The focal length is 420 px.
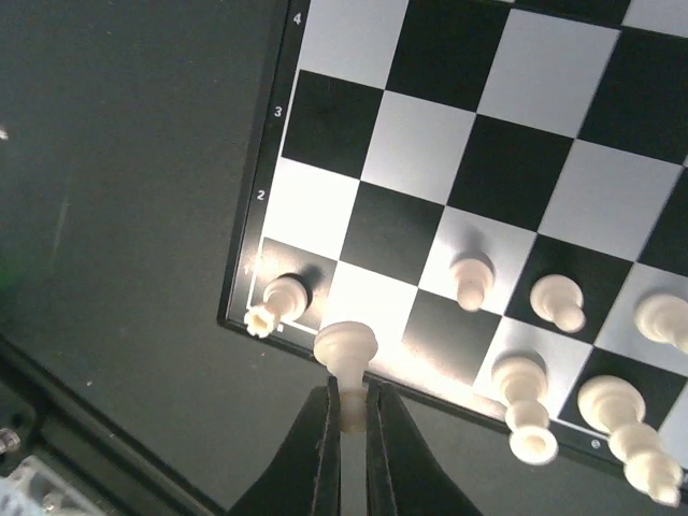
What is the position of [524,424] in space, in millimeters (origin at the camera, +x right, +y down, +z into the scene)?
(54, 48, 122)

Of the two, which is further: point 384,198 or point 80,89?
point 80,89

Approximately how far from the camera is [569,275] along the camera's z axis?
0.14 m

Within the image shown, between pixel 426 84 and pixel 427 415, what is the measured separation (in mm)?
134

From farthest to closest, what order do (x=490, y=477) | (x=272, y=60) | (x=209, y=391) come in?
(x=209, y=391)
(x=490, y=477)
(x=272, y=60)

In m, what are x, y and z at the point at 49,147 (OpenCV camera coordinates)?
(-0.141, -0.054, 0.202)

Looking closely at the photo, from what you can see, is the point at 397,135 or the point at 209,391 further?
the point at 209,391

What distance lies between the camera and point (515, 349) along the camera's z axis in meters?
0.15

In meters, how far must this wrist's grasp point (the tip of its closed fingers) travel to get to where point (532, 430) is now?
0.06

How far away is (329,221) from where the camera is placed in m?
0.16

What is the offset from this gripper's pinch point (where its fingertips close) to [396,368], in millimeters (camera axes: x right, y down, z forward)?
(19, 10, 70)

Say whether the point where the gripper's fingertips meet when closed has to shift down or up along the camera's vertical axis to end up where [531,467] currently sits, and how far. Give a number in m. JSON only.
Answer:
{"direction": "down", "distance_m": 0.055}

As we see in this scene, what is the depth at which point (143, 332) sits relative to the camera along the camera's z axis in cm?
21.4

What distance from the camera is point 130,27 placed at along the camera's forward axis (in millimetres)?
176

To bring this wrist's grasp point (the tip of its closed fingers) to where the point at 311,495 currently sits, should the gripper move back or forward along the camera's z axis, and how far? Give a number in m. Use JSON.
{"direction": "back", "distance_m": 0.040}

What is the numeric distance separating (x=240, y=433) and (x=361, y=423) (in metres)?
0.15

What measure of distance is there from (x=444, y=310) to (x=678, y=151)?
0.284 feet

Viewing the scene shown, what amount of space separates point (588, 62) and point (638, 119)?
2.3 cm

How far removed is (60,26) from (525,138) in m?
0.20

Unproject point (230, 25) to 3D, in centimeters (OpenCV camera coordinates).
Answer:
(-4.3, -9.3, 16.5)

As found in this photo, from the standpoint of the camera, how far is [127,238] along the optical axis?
20.3cm

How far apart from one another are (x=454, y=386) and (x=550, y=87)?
109 mm

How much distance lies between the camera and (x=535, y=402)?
13.1 centimetres

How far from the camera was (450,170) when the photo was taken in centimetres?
14.3

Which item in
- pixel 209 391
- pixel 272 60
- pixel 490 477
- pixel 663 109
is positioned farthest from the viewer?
pixel 209 391

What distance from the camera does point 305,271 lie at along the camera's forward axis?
0.17 metres

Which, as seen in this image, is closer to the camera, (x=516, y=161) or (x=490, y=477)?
(x=516, y=161)
